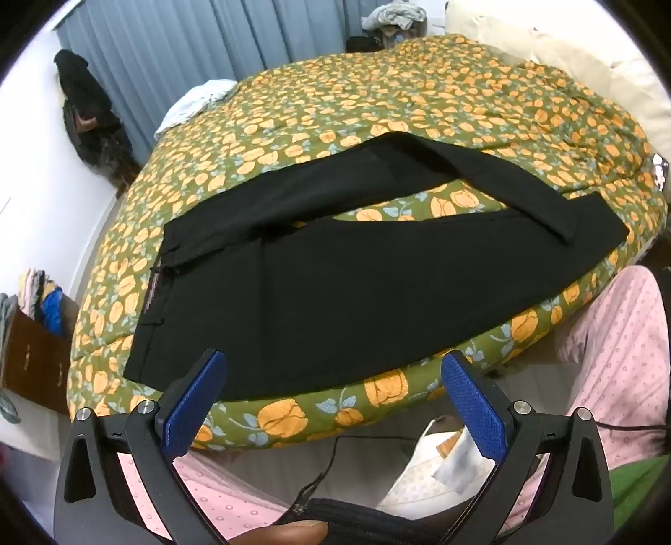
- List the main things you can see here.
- Bed, floral cover, black pants, blue curtain, hanging dark clothes, gripper jaws
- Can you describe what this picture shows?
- A gripper with blue pads is held in front of a piece of black clothing laid out on a bed in a room.
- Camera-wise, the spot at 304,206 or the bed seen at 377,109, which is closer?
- The spot at 304,206.
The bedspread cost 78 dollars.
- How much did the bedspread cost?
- The bedspread cost 78 dollars.
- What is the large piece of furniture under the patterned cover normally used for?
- Sleeping or resting
